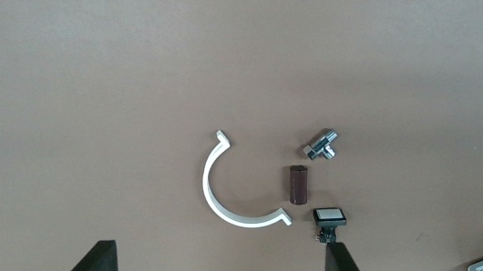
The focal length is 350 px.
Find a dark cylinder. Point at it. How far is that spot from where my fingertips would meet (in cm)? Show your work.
Where the fingertips would meet: pixel (221, 261), depth ≈ 16.4 cm
Dark cylinder: pixel (298, 172), depth ≈ 57.7 cm
Ahead = object depth − fingertip depth = 57.7 − 16.4 = 41.3 cm
Right of the fingertips ≈ 10.0 cm
Down from the fingertips ≈ 1.0 cm
Straight-line distance = √(ahead² + right² + down²) = √(41.3² + 10.0² + 1.0²) = 42.5 cm
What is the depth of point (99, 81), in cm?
55.5
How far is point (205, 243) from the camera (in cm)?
62.7
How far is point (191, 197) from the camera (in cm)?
60.6
